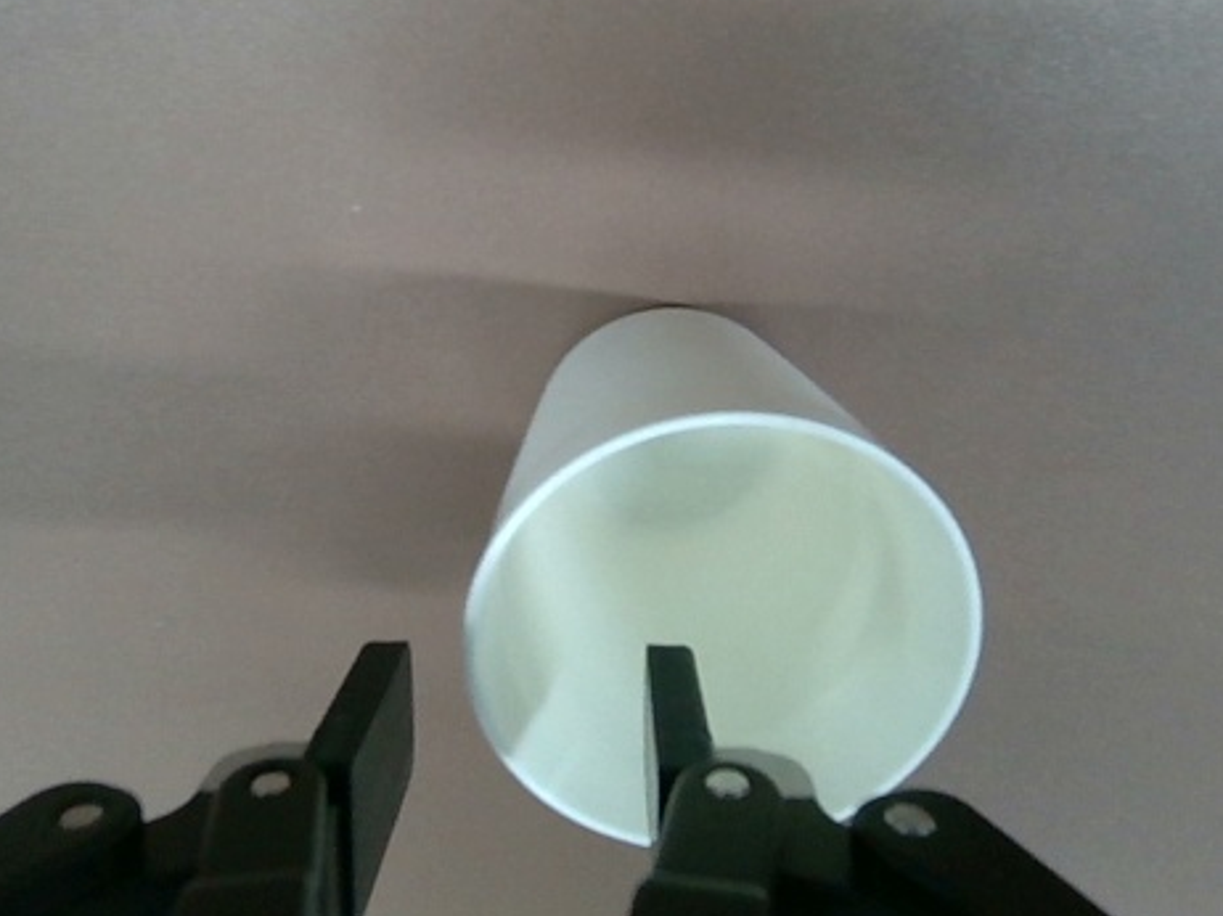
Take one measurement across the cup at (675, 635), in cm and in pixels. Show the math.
Actual size ~ 7.5 cm
Endpoints: (534, 794), (860, 428)
Size in the image = sqrt((860 - 534)**2 + (794 - 428)**2) = 490 px
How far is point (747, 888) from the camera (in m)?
0.093
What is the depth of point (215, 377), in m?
0.221
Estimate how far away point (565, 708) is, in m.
0.175
